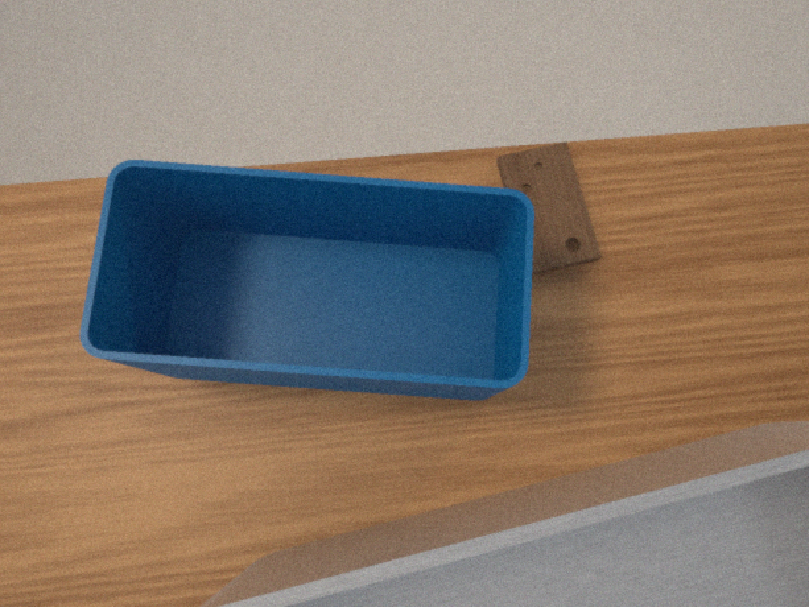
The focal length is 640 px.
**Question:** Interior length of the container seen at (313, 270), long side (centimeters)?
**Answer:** 19.0

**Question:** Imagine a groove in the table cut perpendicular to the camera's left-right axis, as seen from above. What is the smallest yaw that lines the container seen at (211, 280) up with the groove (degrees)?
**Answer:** 85

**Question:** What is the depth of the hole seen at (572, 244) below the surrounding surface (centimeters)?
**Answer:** 0.7

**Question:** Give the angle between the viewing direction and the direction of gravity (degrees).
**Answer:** 12

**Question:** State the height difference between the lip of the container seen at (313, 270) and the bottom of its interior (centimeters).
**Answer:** 9.0

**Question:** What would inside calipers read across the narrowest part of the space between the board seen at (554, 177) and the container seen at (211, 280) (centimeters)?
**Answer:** 1.3

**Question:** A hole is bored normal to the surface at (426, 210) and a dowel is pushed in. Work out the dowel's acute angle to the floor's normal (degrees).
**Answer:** 90

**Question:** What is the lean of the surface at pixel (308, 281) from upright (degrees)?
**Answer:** 90

